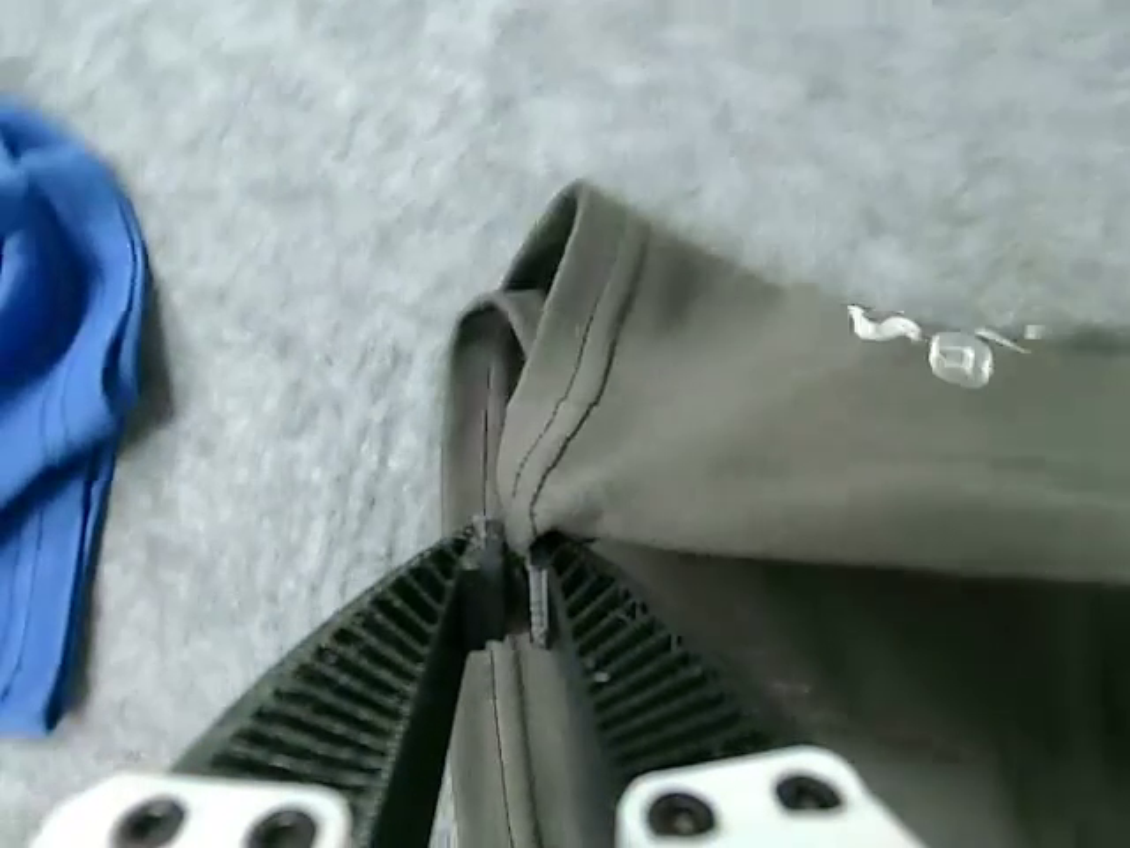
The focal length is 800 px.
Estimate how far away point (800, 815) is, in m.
0.073
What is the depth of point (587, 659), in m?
0.098
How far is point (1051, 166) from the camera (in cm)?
20.7
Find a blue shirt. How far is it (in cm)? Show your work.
Pixel: (53, 405)
Opposite edges: (75, 138), (75, 682)
Size in the image = 682 - 138 = 544 px
Physical size ≈ 14.3 cm
Distance = focal length × physical size / size in the image = 800 × 14.3 / 544 = 21.0 cm
